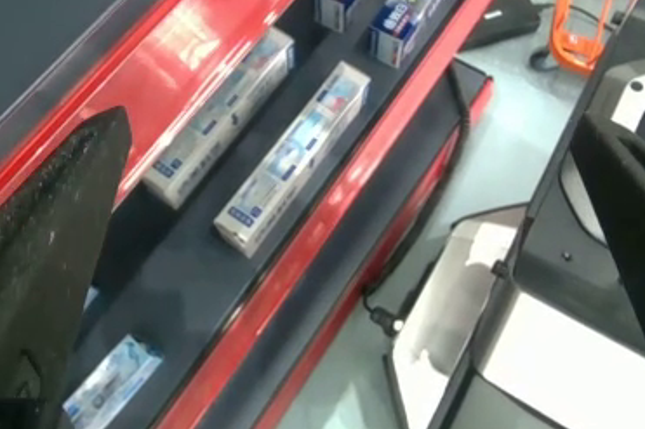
Question: Not the length, the width: how wide is the white toothpaste box located at (246, 221)?
A. 48 millimeters
B. 27 millimeters
Answer: A.

